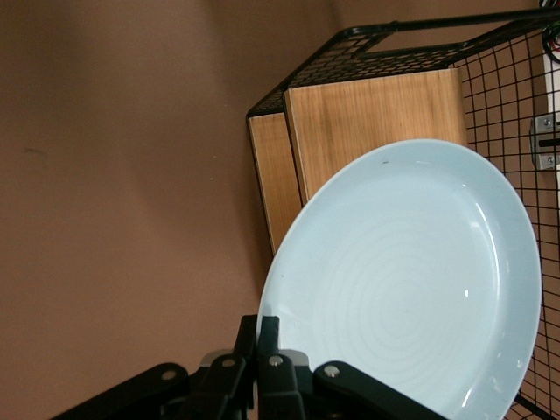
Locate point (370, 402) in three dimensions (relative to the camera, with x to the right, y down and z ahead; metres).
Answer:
(0.025, 0.053, 0.094)

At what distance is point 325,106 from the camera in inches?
9.77

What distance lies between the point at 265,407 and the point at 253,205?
0.322 meters

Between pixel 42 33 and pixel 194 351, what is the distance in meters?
0.373

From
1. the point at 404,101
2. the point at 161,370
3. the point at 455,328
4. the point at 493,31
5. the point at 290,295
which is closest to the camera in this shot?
the point at 161,370

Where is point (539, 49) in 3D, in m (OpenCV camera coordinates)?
(0.383, -0.241, 0.500)

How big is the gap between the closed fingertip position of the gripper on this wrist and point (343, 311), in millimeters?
45

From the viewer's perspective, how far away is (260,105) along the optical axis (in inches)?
13.12

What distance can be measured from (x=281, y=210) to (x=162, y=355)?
8.53 inches

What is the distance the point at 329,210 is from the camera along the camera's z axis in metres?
0.165

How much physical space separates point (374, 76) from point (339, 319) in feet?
0.629

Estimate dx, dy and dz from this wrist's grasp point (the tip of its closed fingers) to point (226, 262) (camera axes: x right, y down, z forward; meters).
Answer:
(-0.055, 0.001, 0.236)

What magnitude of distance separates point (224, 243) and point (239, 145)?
115mm

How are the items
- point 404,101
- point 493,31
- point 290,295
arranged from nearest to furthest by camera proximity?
point 290,295, point 493,31, point 404,101

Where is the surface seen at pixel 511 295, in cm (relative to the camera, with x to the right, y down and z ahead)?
(13.8, 5.1, 20.2)

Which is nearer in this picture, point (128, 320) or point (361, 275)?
point (361, 275)

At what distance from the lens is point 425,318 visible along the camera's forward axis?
0.625 feet

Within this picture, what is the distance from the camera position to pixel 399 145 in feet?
0.530

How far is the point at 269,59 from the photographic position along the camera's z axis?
394mm

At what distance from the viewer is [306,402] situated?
0.104 meters

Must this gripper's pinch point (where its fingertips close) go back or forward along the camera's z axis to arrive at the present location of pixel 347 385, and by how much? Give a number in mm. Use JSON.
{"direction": "back", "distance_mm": 62}

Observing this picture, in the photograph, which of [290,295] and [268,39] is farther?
[268,39]

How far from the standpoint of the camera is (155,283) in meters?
0.379

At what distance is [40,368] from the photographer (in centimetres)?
35.5

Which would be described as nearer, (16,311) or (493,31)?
(493,31)

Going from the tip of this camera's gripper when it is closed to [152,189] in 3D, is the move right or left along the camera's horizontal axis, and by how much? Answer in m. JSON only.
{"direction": "left", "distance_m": 0.131}

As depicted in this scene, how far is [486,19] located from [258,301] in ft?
1.131
